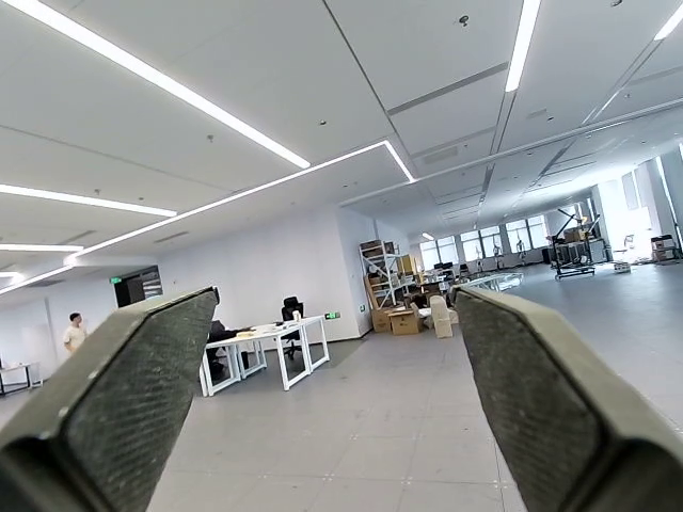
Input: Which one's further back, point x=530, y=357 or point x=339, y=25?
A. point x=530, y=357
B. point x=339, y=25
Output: B
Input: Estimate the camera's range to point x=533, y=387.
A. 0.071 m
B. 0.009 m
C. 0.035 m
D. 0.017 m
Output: A
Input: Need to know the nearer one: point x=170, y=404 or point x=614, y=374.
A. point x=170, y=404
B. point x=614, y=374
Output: B
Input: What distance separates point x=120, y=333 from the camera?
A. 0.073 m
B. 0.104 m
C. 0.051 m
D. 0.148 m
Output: A
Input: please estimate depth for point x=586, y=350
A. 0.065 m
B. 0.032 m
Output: A
